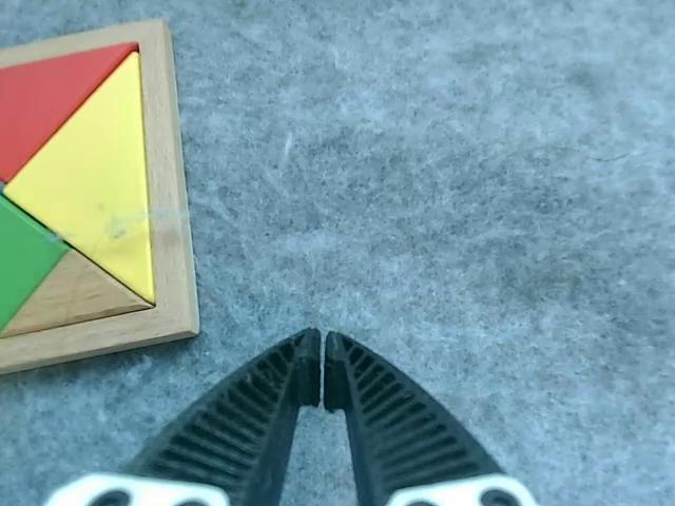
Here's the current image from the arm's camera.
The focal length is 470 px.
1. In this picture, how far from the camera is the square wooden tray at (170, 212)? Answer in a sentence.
I'd say 15.6 centimetres.
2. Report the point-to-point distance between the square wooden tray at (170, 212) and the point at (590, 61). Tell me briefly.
Close to 15.4 centimetres.
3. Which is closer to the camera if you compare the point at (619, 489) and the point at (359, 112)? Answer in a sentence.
The point at (619, 489) is closer to the camera.
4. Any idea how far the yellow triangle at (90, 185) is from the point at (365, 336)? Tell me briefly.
About 10.3 centimetres, straight-line.
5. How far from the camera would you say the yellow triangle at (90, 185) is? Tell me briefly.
Approximately 15.8 centimetres.
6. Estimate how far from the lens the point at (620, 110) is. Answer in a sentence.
It's roughly 16.2 centimetres from the lens.
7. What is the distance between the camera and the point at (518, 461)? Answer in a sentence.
I'd estimate 13.5 centimetres.
